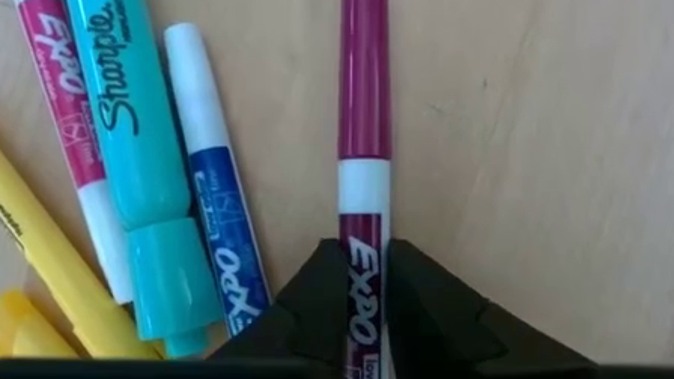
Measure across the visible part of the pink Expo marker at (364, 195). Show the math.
Actual size ~ 1.0 cm
Opposite edges: (339, 195), (388, 195)
Apparent size = 388 - 339 = 49 px
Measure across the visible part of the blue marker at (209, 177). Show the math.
Actual size ~ 1.0 cm
Opposite edges: (192, 182), (236, 172)
Apparent size = sqrt((236 - 192)**2 + (182 - 172)**2) = 45 px
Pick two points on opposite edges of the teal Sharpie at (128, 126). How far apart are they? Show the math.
Actual size ~ 1.6 cm
Opposite edges: (98, 133), (171, 117)
Apparent size = sqrt((171 - 98)**2 + (133 - 117)**2) = 75 px
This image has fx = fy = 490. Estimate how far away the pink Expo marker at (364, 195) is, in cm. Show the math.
Distance = focal length * actual size / apparent size = 490 * 1.0 / 49 = 10.0 cm
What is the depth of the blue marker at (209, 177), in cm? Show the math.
Distance = focal length * actual size / apparent size = 490 * 1.0 / 45 = 10.9 cm
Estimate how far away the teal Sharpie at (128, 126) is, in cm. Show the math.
Distance = focal length * actual size / apparent size = 490 * 1.6 / 75 = 10.5 cm
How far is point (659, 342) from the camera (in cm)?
10.4
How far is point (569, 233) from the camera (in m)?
0.107
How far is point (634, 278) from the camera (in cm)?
10.5
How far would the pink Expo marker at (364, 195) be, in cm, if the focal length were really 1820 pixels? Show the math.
Distance = focal length * actual size / apparent size = 1820 * 1.0 / 49 = 37.1 cm
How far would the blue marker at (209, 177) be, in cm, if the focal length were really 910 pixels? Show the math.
Distance = focal length * actual size / apparent size = 910 * 1.0 / 45 = 20.2 cm
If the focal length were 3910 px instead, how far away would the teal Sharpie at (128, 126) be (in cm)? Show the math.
Distance = focal length * actual size / apparent size = 3910 * 1.6 / 75 = 83.4 cm
